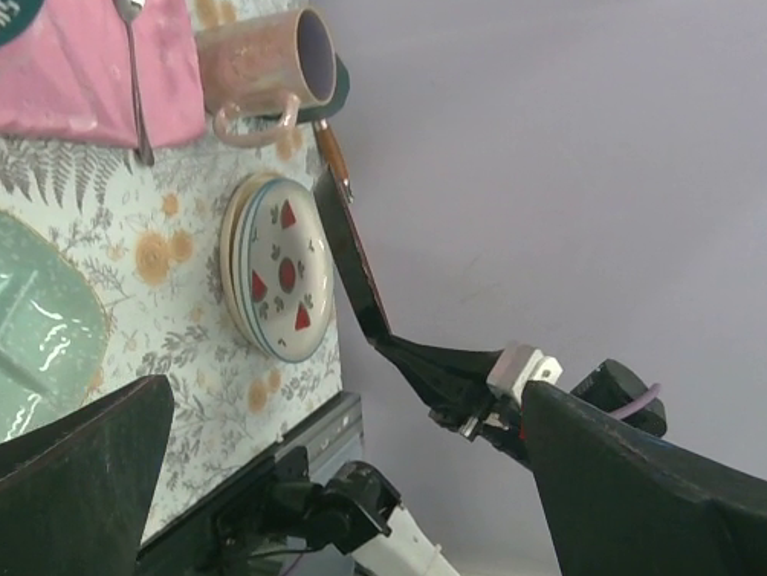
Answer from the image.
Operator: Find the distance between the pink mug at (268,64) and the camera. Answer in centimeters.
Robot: Approximately 53 cm.
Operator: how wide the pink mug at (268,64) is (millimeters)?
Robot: 133 mm
